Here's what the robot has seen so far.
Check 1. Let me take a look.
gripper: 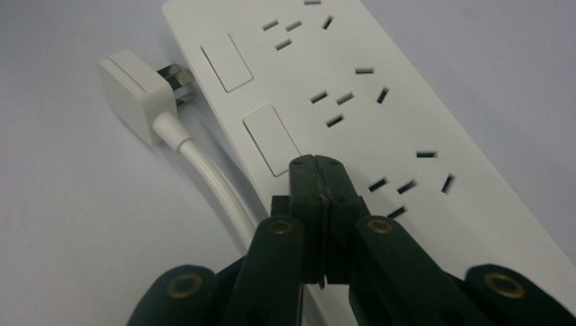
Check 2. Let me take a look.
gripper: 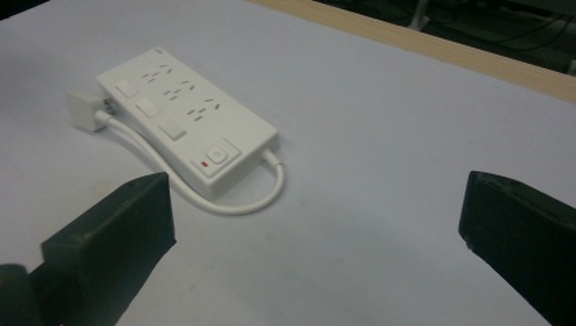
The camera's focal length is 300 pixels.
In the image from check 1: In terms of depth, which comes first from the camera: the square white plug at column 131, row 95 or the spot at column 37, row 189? square white plug at column 131, row 95
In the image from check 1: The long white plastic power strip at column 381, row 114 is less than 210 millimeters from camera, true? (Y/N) Y
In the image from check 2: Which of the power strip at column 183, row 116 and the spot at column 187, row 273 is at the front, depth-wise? spot at column 187, row 273
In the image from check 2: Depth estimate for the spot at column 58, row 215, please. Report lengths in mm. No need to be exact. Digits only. 255
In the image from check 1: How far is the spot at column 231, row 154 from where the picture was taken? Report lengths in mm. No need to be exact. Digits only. 148
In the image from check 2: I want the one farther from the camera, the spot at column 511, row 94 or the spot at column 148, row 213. spot at column 511, row 94
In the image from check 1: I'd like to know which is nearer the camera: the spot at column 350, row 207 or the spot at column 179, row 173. spot at column 350, row 207
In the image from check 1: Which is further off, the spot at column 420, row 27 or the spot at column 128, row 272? spot at column 420, row 27
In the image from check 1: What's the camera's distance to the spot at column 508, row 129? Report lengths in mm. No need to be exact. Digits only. 139
